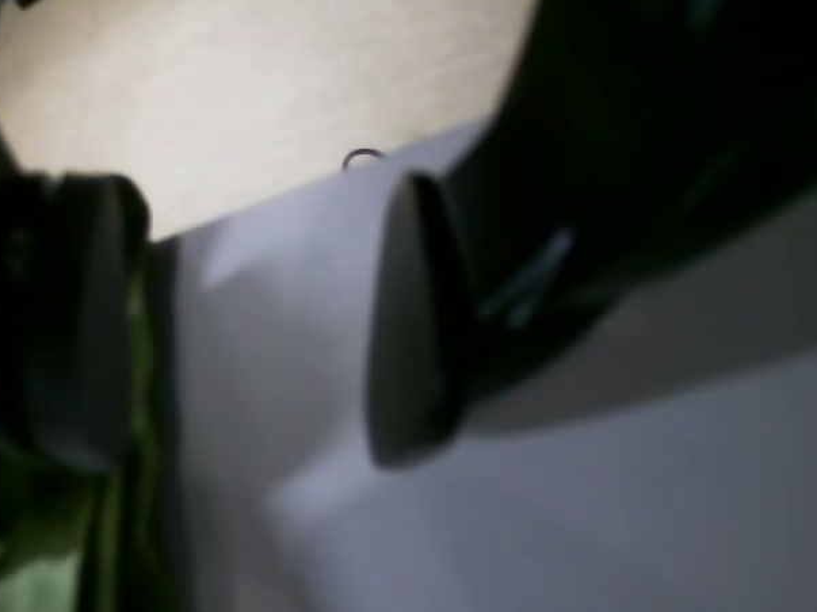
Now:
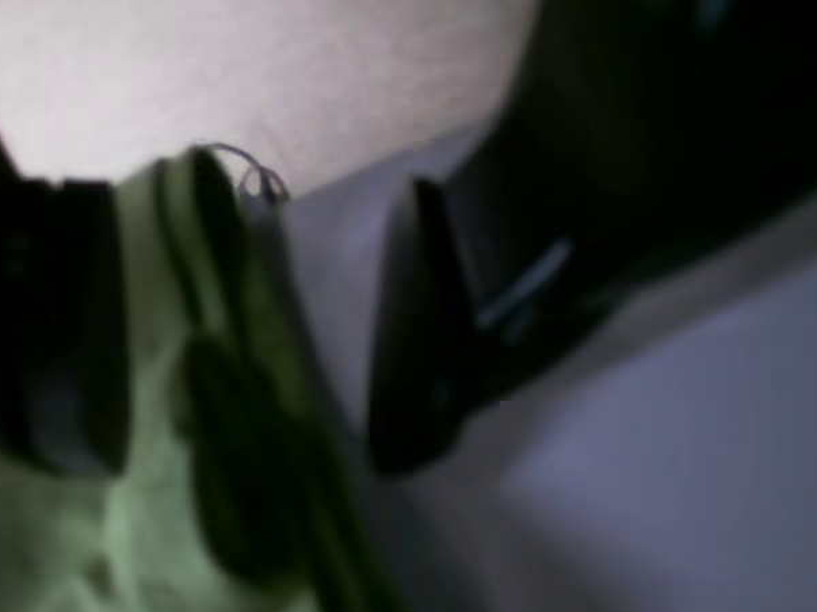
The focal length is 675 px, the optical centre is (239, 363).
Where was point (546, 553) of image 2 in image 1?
[289, 566]
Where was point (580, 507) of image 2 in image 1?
[321, 531]
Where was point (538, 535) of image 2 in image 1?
[287, 550]
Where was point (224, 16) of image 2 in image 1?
[399, 21]
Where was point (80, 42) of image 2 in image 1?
[259, 44]
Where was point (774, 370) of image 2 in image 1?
[485, 440]
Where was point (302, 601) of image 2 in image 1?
[70, 566]
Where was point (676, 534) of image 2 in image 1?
[378, 568]
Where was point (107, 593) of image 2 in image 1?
out of view
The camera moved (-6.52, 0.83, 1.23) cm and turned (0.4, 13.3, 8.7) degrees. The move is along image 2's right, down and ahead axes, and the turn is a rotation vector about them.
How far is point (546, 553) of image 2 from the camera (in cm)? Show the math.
In image 1: (289, 566)
Lens distortion: too large to triangulate
Depth by eye: about 11.6 cm
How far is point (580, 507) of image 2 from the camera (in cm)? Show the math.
In image 1: (321, 531)
Lens distortion: too large to triangulate
Depth by eye: about 11.5 cm
